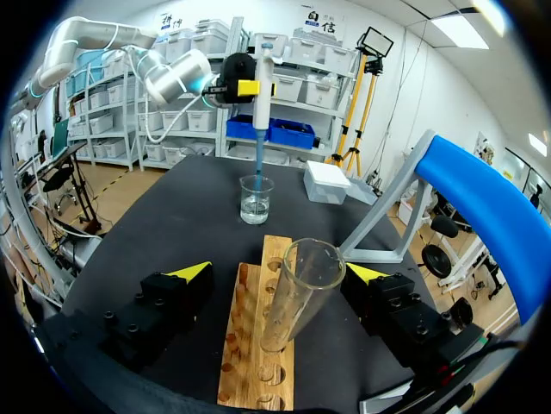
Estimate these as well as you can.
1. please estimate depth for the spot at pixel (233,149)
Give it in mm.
Along the camera's viewing axis, the spot at pixel (233,149) is 1966 millimeters out.
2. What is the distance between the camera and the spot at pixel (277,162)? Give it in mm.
Along the camera's viewing axis, the spot at pixel (277,162) is 1980 millimeters out.
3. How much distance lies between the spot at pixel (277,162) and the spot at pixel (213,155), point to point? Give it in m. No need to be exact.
The segment joining the spot at pixel (277,162) and the spot at pixel (213,155) has a length of 0.72 meters.
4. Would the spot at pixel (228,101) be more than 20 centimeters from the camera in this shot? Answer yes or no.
yes
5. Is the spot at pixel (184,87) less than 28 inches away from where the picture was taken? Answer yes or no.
yes
